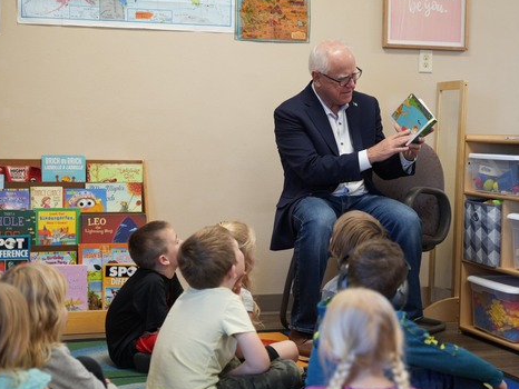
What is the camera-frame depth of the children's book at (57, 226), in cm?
388.3
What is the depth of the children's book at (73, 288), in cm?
383.8
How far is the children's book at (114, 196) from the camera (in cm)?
398.8
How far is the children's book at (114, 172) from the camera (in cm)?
400.4
